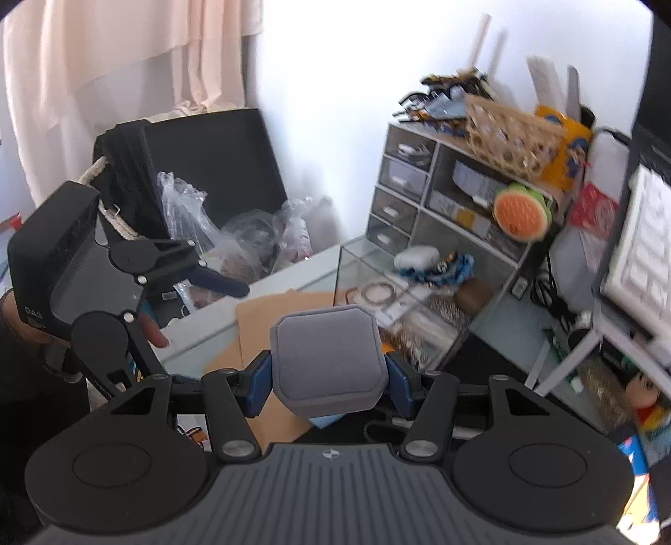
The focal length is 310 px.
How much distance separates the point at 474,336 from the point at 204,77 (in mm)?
809

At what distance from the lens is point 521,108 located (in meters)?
0.324

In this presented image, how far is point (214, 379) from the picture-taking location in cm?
9.0

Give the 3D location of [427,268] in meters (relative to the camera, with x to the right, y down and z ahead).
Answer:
(0.112, -0.017, 0.356)

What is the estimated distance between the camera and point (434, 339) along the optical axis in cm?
29.1

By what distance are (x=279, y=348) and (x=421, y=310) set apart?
0.710 feet

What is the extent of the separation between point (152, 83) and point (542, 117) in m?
0.835

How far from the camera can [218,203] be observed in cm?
67.3

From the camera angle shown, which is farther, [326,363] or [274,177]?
[274,177]

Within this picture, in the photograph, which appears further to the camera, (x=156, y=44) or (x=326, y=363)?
(x=156, y=44)

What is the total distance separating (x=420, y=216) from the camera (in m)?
0.374

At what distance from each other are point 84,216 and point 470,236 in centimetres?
36.6

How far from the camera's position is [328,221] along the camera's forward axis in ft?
2.411

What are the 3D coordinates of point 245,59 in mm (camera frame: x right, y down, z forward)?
(-243, -630, 684)

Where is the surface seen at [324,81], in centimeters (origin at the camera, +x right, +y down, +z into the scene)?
(-1.6, -42.7, 55.9)

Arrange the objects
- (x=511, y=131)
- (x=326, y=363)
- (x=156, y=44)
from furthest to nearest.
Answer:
1. (x=156, y=44)
2. (x=511, y=131)
3. (x=326, y=363)

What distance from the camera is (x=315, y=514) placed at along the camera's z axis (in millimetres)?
37

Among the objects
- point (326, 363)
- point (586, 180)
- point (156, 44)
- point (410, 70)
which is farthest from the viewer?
point (156, 44)

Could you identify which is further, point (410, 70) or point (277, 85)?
point (277, 85)

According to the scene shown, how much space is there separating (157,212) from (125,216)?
8.1 cm

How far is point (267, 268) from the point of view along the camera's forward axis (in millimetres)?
747

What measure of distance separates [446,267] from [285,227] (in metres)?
0.392

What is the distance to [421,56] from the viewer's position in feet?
1.286
